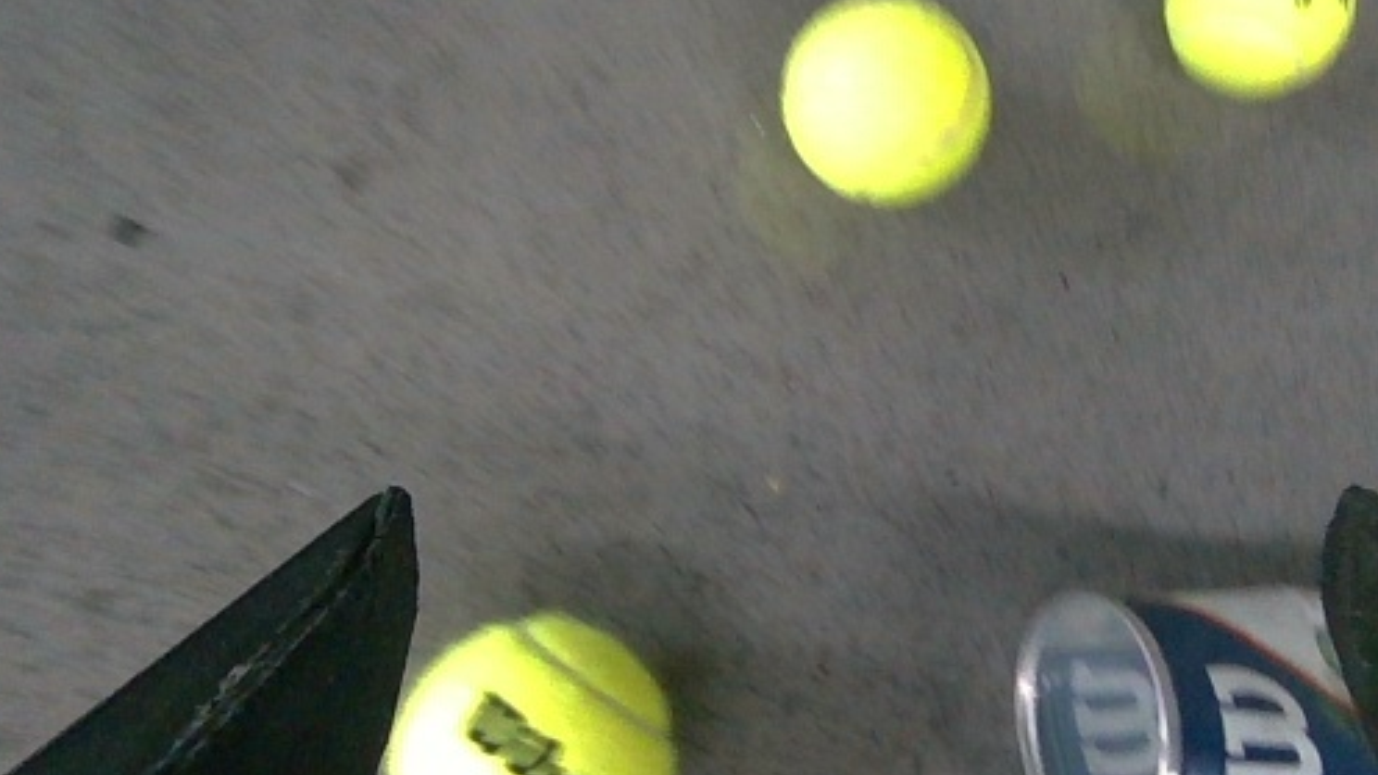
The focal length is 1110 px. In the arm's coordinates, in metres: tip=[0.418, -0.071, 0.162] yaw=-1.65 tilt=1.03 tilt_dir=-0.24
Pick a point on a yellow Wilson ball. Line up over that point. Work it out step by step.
Yellow Wilson ball: pixel (532, 770)
Going straight down, the gripper lands at: (569, 753)
Error right in the picture ~ -0.009 m
Error up in the picture ~ -0.004 m
Picture right, in the arm's axes = (cos(yaw), sin(yaw)) = (cos(-1.65), sin(-1.65)) = (-0.079, -0.997)
Picture up, in the arm's axes = (-sin(yaw), cos(yaw)) = (0.997, -0.079)
Move = error right * picture right + error up * picture up = -0.009 * (-0.079, -0.997) + (-0.004) * (0.997, -0.079) = (-0.003, 0.009) m
Target = tip + move = (0.418, -0.071) + (-0.003, 0.009) = (0.415, -0.062) m
Length of the move = sqrt((-0.003)**2 + 0.009**2) = 0.009 m
Lined up to begin with (within 0.02 m)? 0.009 < 0.02, so yes
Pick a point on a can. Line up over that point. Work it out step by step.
Can: pixel (1193, 745)
Going straight down, the gripper lands at: (569, 753)
Error right in the picture ~ 0.160 m
Error up in the picture ~ 0.006 m
Picture right, in the arm's axes = (cos(yaw), sin(yaw)) = (cos(-1.65), sin(-1.65)) = (-0.079, -0.997)
Picture up, in the arm's axes = (-sin(yaw), cos(yaw)) = (0.997, -0.079)
Move = error right * picture right + error up * picture up = 0.160 * (-0.079, -0.997) + 0.006 * (0.997, -0.079) = (-0.007, -0.160) m
Target = tip + move = (0.418, -0.071) + (-0.007, -0.160) = (0.411, -0.231) m
Length of the move = sqrt((-0.007)**2 + (-0.160)**2) = 0.160 m
Lined up to begin with (within 0.02 m)? 0.160 >= 0.02, so no
